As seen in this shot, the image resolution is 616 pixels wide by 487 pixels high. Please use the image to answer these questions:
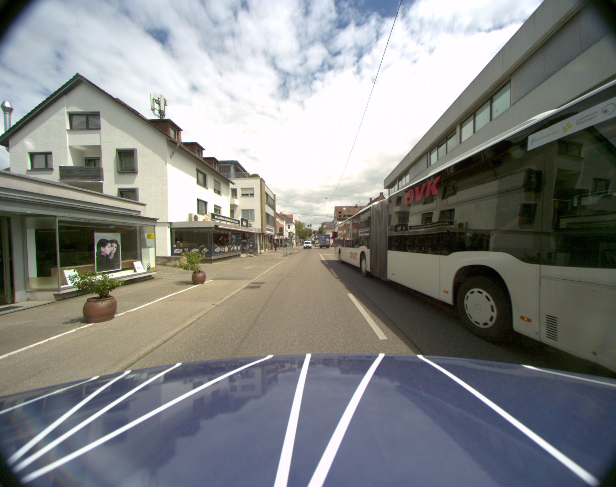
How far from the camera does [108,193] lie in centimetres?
1501

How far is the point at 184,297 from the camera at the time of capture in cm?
672

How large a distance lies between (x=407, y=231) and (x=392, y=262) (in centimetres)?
114

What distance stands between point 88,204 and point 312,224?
176 ft

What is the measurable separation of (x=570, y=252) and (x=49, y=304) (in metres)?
9.87

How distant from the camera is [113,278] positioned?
7436mm

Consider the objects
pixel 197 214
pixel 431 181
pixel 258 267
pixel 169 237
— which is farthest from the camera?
pixel 197 214

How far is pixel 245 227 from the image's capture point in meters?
23.2

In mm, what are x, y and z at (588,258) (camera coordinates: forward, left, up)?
(2070, -2674, -118)

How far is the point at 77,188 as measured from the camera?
15.6 meters

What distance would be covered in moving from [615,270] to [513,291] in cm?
99

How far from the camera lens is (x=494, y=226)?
4.73 m

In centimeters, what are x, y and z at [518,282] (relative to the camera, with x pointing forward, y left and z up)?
(260, -252, -43)

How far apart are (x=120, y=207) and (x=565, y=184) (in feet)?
40.3

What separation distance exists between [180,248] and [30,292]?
34.0 ft

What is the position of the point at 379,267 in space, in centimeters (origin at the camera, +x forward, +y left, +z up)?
(720, -236, -73)

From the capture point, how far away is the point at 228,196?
26.1m

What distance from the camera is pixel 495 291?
2889 mm

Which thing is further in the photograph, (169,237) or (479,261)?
(169,237)

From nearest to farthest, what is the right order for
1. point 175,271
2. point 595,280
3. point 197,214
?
1. point 595,280
2. point 175,271
3. point 197,214

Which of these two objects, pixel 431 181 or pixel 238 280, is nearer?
pixel 431 181

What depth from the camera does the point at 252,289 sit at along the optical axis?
809cm

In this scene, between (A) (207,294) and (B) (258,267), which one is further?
(B) (258,267)
